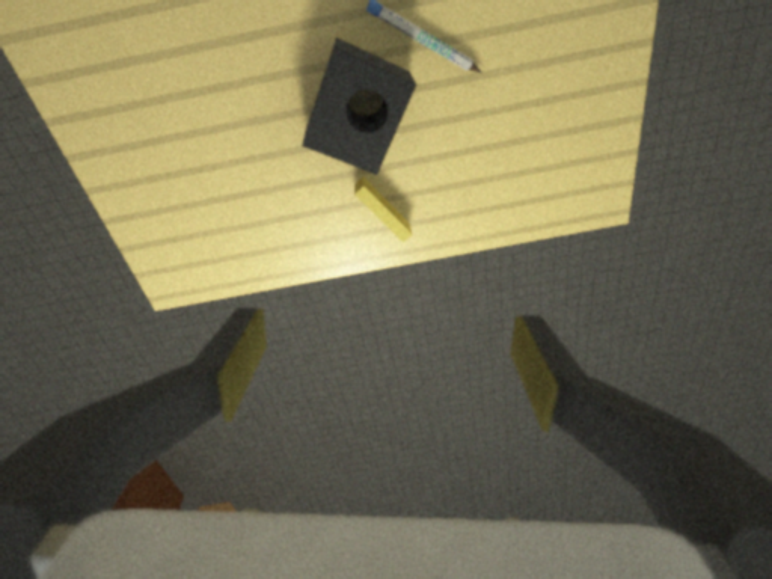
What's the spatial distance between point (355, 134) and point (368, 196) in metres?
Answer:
about 0.069 metres
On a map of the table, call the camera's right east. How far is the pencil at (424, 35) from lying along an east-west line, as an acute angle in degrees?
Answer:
about 28 deg
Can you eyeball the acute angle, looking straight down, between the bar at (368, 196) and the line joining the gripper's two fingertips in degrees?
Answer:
about 47 deg
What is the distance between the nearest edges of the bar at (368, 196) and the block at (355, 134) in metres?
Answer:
about 0.022 metres
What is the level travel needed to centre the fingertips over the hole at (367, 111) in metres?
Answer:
about 0.010 metres
